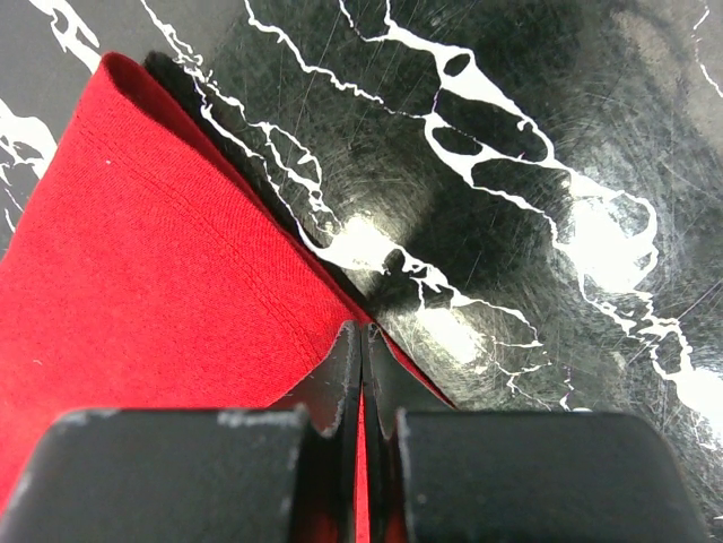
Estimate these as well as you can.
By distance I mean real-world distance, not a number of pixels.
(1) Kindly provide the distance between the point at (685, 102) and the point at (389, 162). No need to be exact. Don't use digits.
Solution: seventy-six millimetres
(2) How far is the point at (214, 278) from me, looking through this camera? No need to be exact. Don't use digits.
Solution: one hundred sixty-five millimetres
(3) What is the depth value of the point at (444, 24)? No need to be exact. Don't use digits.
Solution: one hundred thirteen millimetres
